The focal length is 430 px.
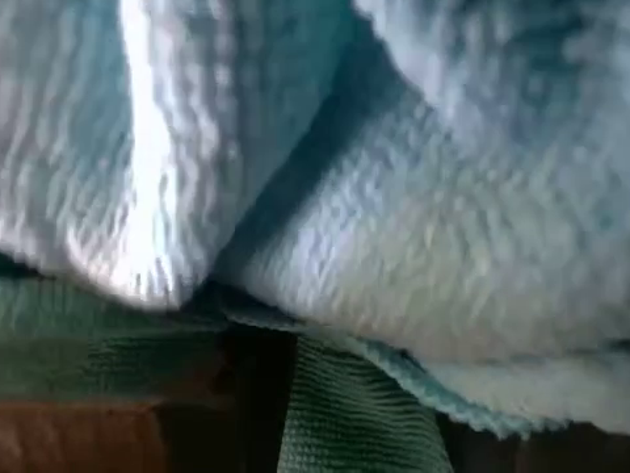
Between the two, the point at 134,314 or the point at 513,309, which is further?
the point at 134,314

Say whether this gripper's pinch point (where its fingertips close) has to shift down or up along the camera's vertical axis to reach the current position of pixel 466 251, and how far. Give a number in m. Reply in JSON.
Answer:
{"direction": "up", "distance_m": 0.018}

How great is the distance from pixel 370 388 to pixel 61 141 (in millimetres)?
72

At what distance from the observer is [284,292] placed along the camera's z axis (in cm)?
6.0

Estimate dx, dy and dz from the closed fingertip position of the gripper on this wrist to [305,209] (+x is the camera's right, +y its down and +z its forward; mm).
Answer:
(-13, -24, -52)

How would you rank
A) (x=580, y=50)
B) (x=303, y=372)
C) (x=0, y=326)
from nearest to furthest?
(x=580, y=50), (x=0, y=326), (x=303, y=372)

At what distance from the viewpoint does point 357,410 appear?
0.297ft

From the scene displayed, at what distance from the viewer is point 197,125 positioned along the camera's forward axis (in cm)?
4.9

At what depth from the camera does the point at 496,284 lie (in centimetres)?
5.0

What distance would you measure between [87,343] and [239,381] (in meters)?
0.028

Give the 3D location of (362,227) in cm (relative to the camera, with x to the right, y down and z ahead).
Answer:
(0.6, -0.1, 5.5)

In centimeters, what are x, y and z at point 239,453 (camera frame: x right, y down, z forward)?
(-1.0, 2.9, 5.6)

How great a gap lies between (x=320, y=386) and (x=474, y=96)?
2.64 inches

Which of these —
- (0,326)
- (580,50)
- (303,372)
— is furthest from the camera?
(303,372)

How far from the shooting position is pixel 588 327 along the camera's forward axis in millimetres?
48

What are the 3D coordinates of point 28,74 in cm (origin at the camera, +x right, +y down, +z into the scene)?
(-3.6, -2.1, 5.4)

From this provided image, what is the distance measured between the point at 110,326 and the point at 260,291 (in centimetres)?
2.8

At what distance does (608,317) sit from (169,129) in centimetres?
5.5

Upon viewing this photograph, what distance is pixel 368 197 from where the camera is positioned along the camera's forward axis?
54 millimetres

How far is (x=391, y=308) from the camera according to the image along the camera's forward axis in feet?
0.185

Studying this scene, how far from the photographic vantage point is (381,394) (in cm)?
8.9

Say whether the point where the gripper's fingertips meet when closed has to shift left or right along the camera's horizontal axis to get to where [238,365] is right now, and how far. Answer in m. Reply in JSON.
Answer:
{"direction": "left", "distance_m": 0.024}

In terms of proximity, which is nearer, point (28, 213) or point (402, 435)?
point (28, 213)

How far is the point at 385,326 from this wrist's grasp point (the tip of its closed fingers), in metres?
0.052

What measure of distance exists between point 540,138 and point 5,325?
0.084 meters

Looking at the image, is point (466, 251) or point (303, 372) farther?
point (303, 372)

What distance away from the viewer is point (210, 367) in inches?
2.61
